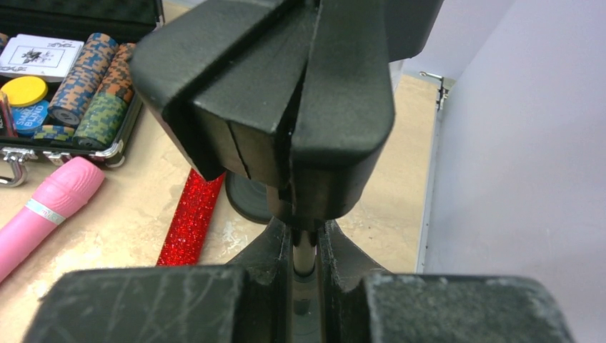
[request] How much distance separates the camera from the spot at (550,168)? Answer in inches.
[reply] 9.5 inches
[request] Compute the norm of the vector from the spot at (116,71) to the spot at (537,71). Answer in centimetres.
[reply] 48.7 centimetres
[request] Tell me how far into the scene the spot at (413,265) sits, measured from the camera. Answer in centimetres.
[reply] 36.9 centimetres
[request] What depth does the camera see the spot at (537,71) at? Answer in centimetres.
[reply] 30.7 centimetres
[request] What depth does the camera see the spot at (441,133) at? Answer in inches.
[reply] 19.0 inches
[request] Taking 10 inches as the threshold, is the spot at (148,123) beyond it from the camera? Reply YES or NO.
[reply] YES
